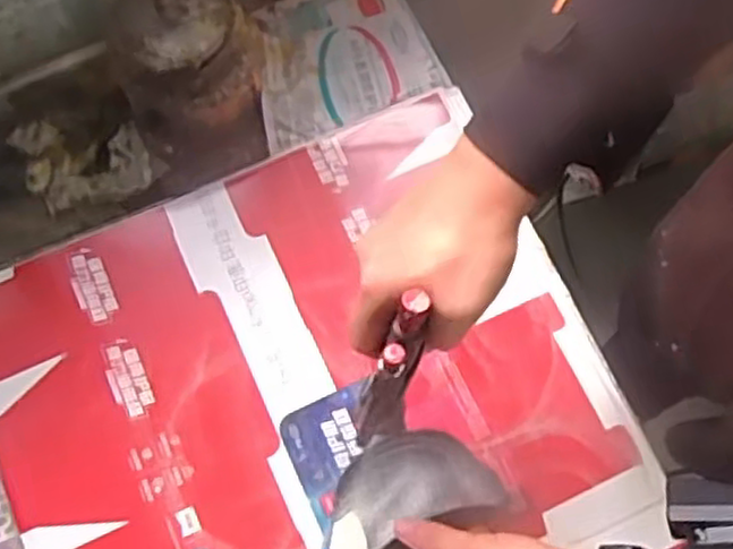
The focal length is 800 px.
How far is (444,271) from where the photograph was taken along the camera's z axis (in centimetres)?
41.7

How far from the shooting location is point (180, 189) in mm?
705

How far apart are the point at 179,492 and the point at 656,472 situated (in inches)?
14.69

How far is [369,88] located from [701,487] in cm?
45.3

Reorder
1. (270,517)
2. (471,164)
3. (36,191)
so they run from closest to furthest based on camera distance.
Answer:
(471,164) → (270,517) → (36,191)

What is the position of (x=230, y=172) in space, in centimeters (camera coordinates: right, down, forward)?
(-12.0, -9.1, 71.5)

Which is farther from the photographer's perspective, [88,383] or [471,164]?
[88,383]

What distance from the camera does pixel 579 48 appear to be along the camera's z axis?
1.271 feet

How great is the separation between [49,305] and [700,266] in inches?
20.25

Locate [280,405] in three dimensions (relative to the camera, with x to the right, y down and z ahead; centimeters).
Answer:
(-6.9, 10.6, 65.2)

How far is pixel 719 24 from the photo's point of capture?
1.324 ft

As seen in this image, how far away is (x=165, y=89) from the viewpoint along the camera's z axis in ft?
2.070

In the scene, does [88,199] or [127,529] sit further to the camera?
[88,199]

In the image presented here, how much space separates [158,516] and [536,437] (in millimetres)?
302

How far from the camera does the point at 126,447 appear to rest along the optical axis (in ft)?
2.138

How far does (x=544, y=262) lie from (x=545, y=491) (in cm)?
18.7

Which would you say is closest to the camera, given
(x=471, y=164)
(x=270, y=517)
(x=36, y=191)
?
(x=471, y=164)

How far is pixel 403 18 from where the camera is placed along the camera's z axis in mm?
757

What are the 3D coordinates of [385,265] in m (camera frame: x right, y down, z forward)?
(0.011, -0.005, 0.437)

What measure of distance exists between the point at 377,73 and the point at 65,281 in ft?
1.087

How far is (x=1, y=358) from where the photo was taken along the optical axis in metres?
0.671

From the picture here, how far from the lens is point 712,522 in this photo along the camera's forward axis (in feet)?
1.399
